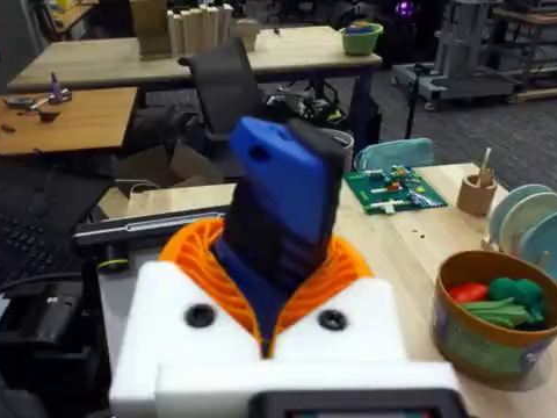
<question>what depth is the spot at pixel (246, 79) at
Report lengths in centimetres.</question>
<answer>183.9 centimetres.</answer>
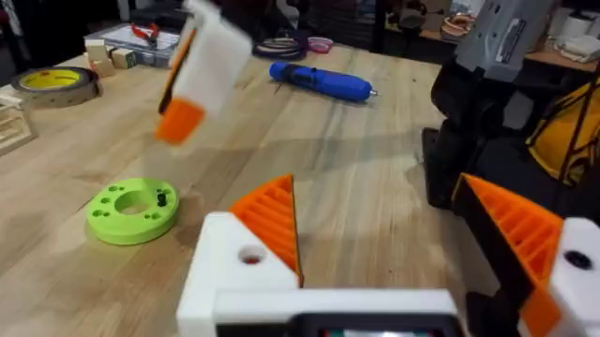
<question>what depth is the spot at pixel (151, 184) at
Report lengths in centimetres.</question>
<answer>38.2 centimetres.</answer>
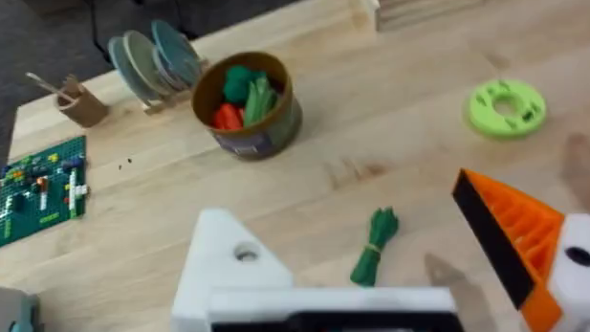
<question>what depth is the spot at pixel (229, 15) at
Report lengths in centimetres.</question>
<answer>213.0 centimetres.</answer>
